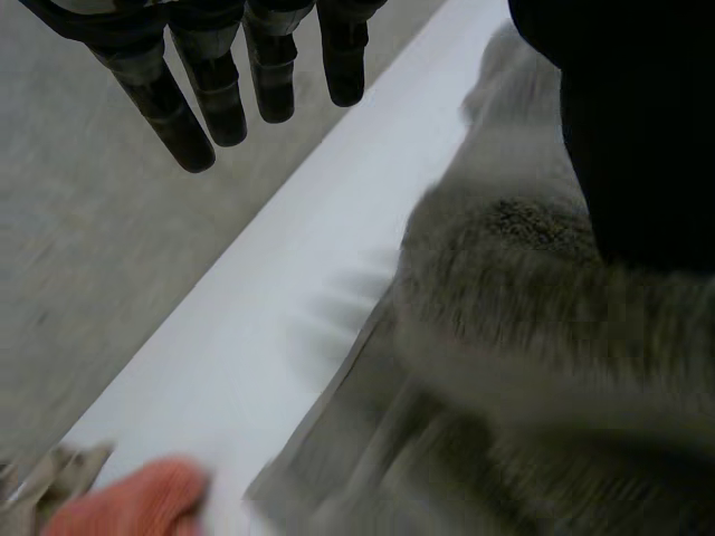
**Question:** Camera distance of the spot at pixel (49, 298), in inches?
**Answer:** 18 inches, roughly.

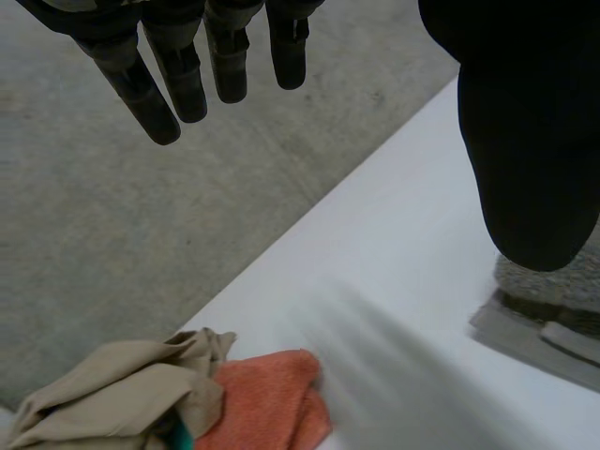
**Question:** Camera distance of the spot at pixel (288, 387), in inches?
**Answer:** 11 inches, roughly.

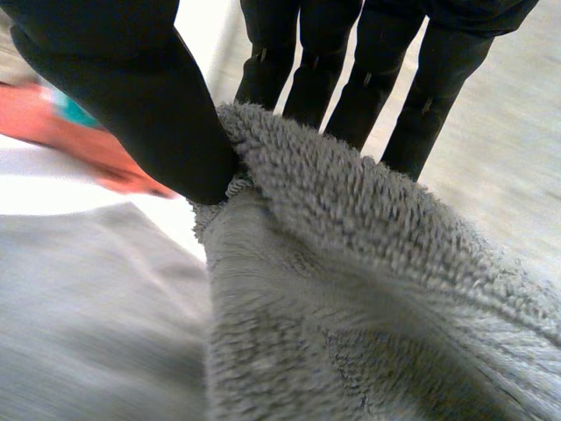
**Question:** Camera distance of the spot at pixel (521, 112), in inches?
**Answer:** 18 inches, roughly.

